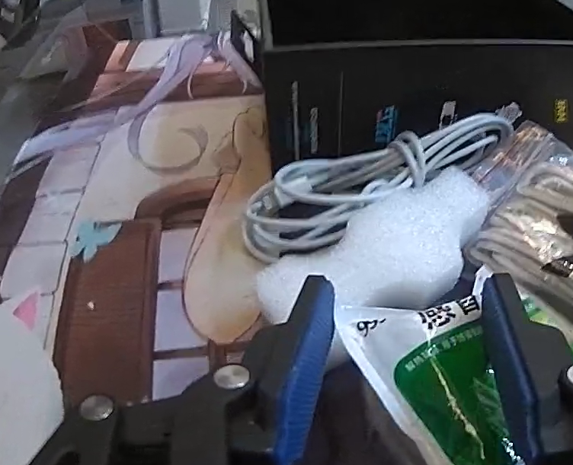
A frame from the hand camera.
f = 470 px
What depth would a depth sensor at the camera report for the surface at (254, 125)? Give it in m. Just the number. -> 0.261
Find the real distance, not the image one, between the surface at (254, 125) and the surface at (62, 354). Give it in m. Just the number. -> 0.161
what depth is the surface at (547, 78) at
Give it in m. Just the number. -> 0.183
How far is it from the surface at (436, 176) over to the surface at (532, 57)? Give it in m. Just the number. -> 0.074
Let me know the depth of the surface at (436, 176). Give it in m. Just the number. -> 0.170
